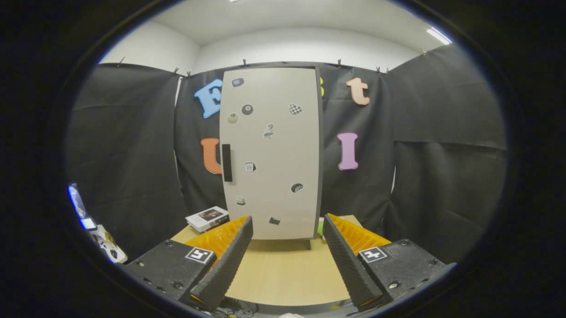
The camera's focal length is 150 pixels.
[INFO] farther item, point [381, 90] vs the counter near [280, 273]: point [381, 90]
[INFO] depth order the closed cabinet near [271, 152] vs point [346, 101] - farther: point [346, 101]
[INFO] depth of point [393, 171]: 1.034 m
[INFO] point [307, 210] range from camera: 0.578 m
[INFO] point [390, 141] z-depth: 1.016 m
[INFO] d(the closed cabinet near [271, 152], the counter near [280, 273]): 0.582 m
